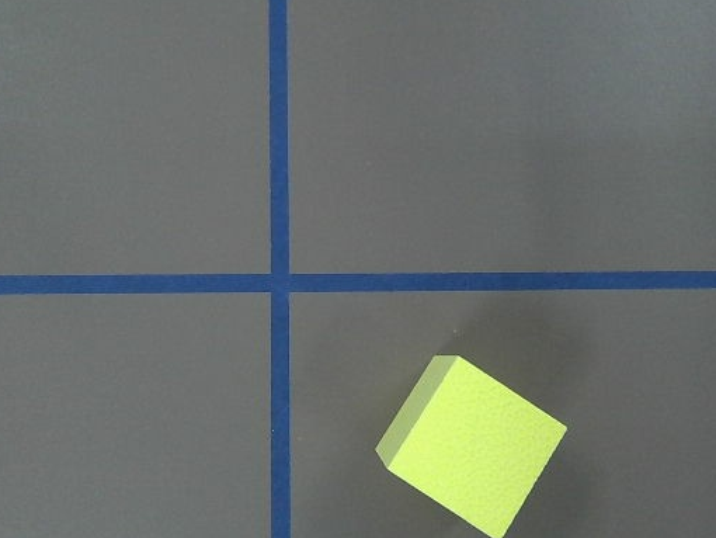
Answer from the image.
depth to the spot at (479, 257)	36.1 centimetres
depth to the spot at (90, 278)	34.7 centimetres
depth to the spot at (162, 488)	33.9 centimetres
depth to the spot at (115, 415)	34.1 centimetres
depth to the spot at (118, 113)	35.6 centimetres
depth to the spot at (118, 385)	34.2 centimetres
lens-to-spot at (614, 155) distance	37.2 centimetres
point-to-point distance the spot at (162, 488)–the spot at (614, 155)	30.8 centimetres
